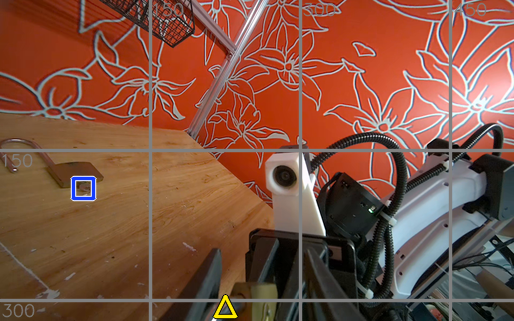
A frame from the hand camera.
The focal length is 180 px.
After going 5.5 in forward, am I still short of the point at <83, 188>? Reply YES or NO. YES.
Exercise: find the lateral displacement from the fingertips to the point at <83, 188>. Left 12 in.
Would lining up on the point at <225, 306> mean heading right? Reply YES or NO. NO.
